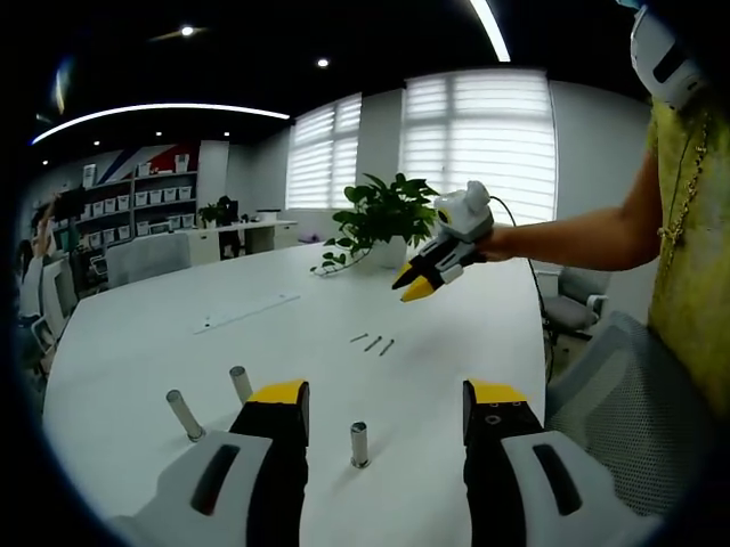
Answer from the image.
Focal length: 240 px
Input: What's the camera depth reading for the point at <250, 148>?
Output: 4.3 metres
Input: For my depth test, please say which of the point at <374, 124> and the point at <242, 153> is the farther object.
Output: the point at <242, 153>
Input: please estimate depth for the point at <376, 96>
Output: 2.5 metres
Input: How far is the point at <251, 211> to the point at <434, 83>?
Output: 4.5 metres
Input: Checking: how far is the point at <434, 83> from my camera right now?
Output: 2.1 metres
Input: Out of the point at <251, 211> and the point at <561, 192>, which one is the farther away?
Output: the point at <251, 211>
Input: Judging from the image, how far is the point at <376, 96> from the point at <374, 124>?
Output: 0.4 metres
